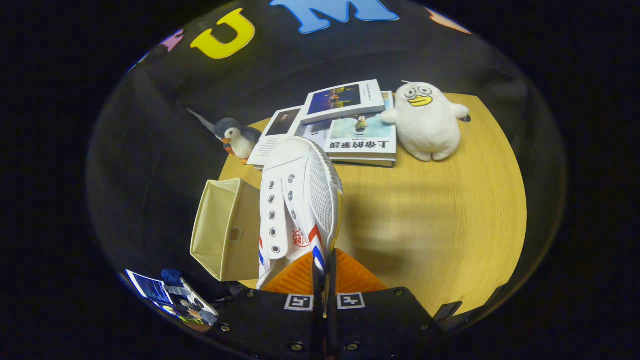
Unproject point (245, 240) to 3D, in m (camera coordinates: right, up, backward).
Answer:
(-0.183, -0.143, -0.327)

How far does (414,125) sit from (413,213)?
213mm

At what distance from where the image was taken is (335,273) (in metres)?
0.10

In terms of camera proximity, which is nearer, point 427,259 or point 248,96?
point 427,259

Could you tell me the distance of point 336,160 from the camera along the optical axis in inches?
16.56

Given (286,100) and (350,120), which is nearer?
(350,120)

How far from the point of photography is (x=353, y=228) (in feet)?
1.18

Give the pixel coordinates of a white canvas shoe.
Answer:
(300, 200)

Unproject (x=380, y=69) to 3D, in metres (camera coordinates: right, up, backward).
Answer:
(0.196, 0.477, -0.411)

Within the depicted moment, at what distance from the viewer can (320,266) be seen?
107mm

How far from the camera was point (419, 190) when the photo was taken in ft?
1.07

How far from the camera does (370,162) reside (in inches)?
15.33

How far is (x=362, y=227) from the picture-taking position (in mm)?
353

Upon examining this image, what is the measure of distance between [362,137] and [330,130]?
0.10 metres

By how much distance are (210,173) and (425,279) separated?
1.34 meters

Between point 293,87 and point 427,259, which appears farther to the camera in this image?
point 293,87

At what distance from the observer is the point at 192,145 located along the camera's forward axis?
0.85m

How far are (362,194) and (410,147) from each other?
0.17 meters

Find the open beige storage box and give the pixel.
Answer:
(225, 229)
